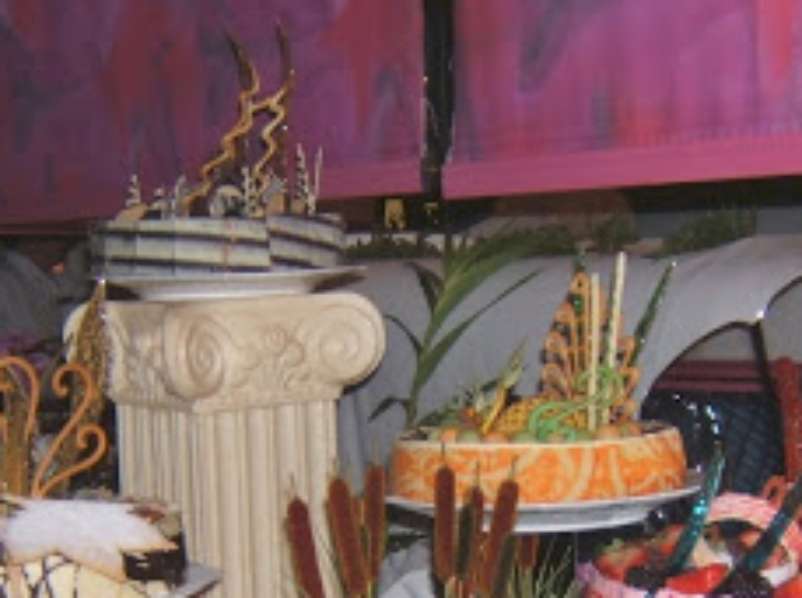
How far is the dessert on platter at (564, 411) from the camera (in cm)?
174.5
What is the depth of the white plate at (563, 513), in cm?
166.6
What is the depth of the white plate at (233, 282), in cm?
174.7
